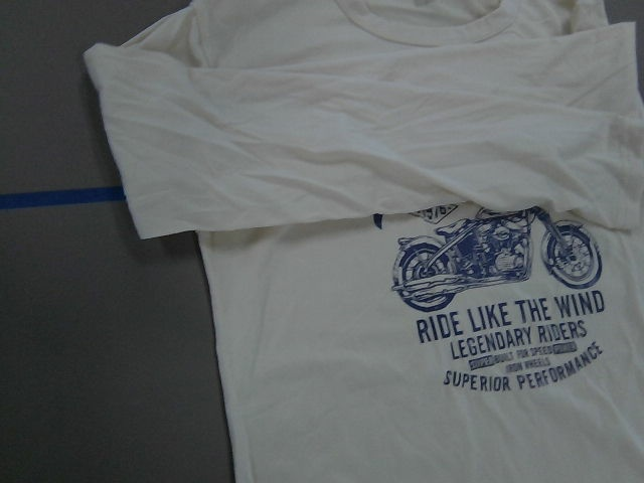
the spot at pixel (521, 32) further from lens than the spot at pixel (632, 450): yes
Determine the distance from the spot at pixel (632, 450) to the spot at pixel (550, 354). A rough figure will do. 90 millimeters
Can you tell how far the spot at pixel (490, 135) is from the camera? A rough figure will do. 377 millimeters
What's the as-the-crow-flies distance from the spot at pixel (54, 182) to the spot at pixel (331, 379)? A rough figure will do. 223 millimeters
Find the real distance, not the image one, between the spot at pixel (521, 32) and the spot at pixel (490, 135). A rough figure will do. 110 millimeters
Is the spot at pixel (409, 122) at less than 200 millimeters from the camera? no
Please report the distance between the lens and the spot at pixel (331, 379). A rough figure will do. 310 millimeters
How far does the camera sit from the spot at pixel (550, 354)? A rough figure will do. 343 millimeters
